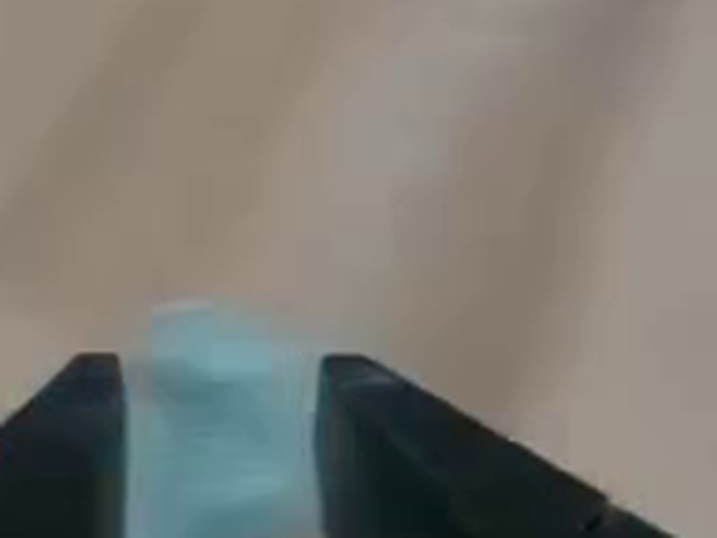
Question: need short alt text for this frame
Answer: Blurry light blue item between dark gripper fingers

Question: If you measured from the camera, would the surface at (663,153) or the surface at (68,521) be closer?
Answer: The surface at (68,521)

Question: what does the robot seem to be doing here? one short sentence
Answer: It seems to be picking up or holding a light blue item, though the blur makes it hard to be sure.

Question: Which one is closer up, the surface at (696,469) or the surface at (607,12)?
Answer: The surface at (696,469)

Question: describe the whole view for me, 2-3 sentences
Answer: A very blurry close-up with two dark gripper fingers coming in from the bottom edge. Between them is a soft-looking light blue item I can't identify for sure. The rest of the frame is a plain beige surface with faint shadows and paler streaks.

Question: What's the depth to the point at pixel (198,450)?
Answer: ~6.1 inches

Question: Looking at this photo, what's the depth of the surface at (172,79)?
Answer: ~7.5 inches

